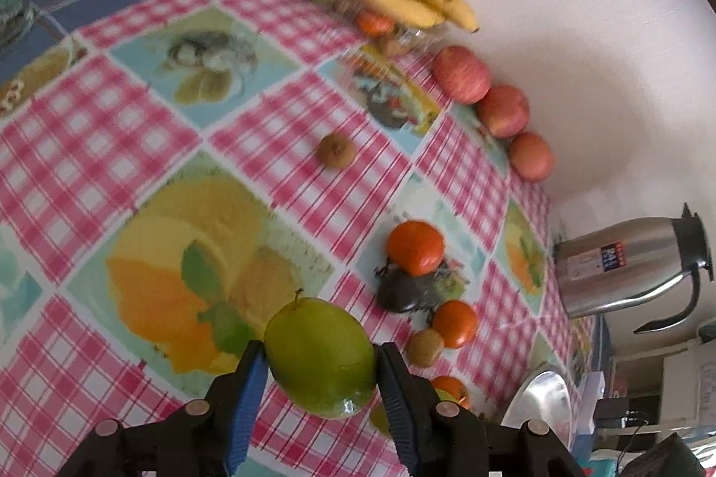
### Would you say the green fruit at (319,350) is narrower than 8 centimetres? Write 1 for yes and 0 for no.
1

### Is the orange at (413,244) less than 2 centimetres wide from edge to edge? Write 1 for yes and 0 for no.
0

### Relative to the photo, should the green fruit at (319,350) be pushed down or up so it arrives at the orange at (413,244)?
Up.

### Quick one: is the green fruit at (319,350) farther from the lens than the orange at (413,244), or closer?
Closer.

